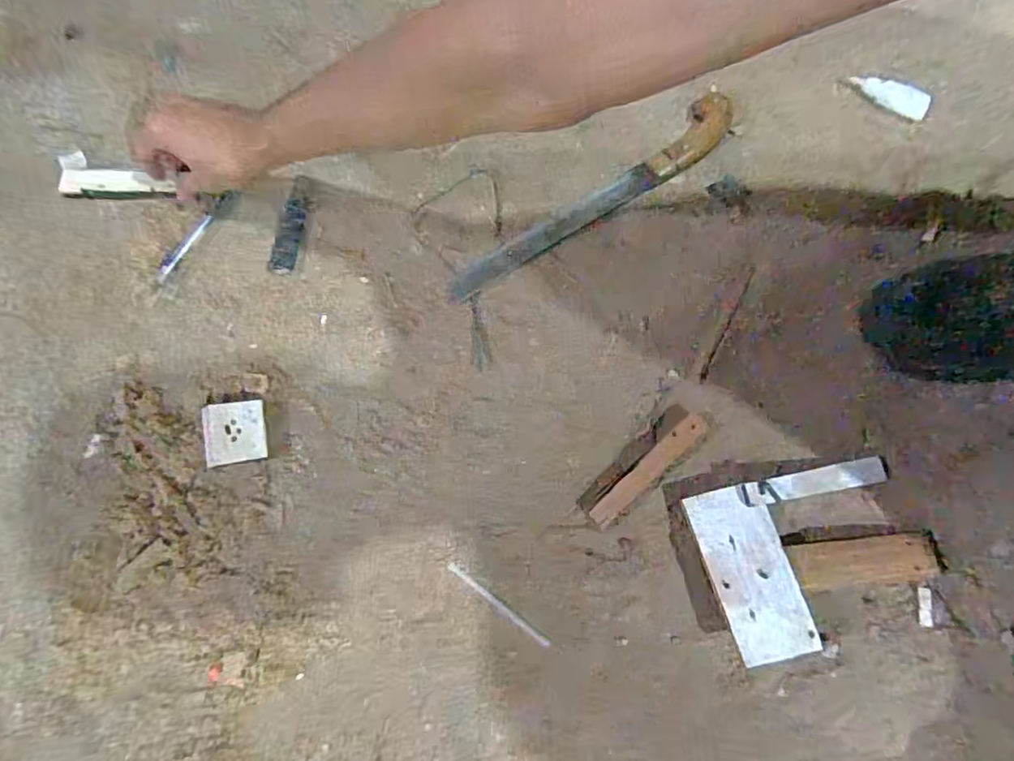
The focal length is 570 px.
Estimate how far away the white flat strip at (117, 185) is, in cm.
53.6
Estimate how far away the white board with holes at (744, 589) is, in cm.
43.6
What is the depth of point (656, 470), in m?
0.46
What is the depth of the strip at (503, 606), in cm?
45.4
